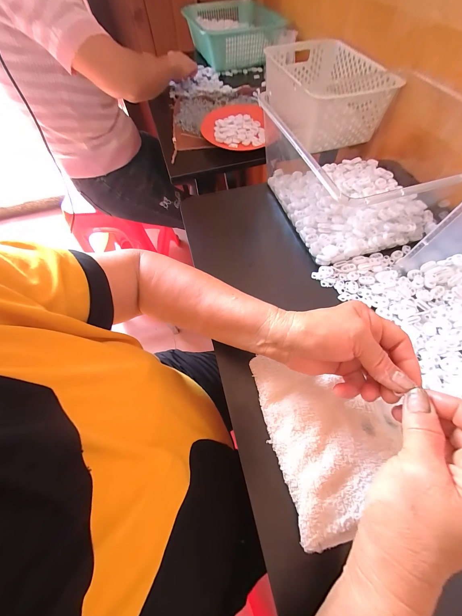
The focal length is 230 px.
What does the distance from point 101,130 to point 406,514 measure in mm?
962

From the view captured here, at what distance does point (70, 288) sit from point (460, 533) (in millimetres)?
317

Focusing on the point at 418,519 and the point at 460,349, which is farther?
the point at 460,349

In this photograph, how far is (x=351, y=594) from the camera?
0.154m

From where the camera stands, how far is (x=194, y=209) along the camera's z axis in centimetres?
48.0

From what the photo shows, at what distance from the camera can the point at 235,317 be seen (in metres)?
0.246

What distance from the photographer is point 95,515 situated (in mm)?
150

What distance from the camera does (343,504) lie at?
22.4 centimetres

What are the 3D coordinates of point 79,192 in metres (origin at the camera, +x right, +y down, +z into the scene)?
(-0.498, -0.384, 0.770)

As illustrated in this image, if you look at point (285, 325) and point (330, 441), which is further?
point (330, 441)

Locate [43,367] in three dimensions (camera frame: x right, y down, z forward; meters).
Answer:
(-0.131, 0.041, 0.166)

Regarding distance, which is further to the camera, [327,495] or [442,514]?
[327,495]

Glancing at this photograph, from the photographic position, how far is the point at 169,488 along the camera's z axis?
19.5 centimetres

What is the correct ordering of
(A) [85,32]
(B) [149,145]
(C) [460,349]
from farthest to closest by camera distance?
(B) [149,145], (A) [85,32], (C) [460,349]

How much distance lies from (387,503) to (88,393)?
0.728ft

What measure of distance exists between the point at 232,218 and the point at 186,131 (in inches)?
11.76

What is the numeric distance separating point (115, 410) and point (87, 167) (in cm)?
77.6

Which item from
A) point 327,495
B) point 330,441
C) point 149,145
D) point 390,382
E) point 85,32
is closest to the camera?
point 390,382

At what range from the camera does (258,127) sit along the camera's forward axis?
57.9cm

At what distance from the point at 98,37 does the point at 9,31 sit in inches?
8.43

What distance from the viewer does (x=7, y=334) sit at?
161 mm

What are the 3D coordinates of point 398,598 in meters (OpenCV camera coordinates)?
(0.099, 0.170, 0.136)

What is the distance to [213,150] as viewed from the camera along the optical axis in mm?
538
